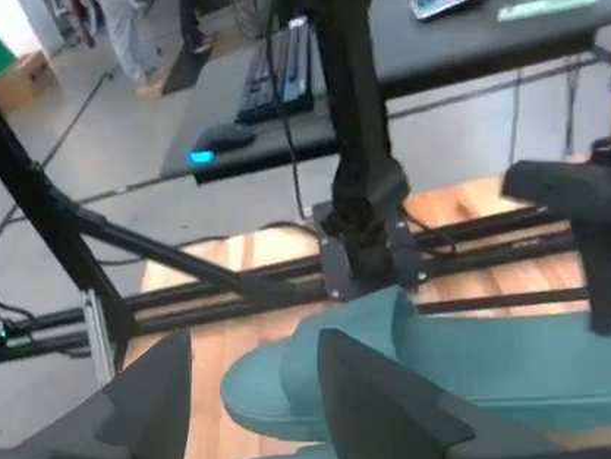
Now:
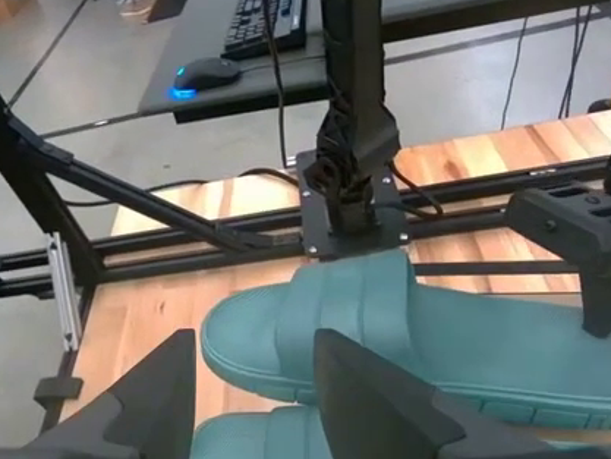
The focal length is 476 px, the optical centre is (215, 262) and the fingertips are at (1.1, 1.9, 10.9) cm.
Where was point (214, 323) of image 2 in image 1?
[235, 373]
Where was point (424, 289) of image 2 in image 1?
[443, 317]
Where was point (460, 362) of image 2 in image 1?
[471, 379]
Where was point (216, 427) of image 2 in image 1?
out of view
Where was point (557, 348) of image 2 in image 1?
[566, 353]
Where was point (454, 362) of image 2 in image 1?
[465, 380]
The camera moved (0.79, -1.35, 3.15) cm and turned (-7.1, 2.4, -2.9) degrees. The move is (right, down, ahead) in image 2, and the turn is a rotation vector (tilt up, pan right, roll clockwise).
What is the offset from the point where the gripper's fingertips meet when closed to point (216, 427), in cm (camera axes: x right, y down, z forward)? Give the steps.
In image 1: out of view, so can't triangulate
Depth by eye ≈ 29.9 cm
Right of the camera = (x - centre x) × depth / focal length = (216 - 215) × 29.9 / 476 = 0.1 cm
Down from the camera = (y - centre y) × depth / focal length = (427 - 262) × 29.9 / 476 = 10.4 cm
Offset = (right, down, depth) - fingertips = (0.1, 10.4, 29.9) - (1.1, 1.9, 10.9) = (-1.0, 8.5, 19.0) cm
Would the fingertips close on that exact spot? no
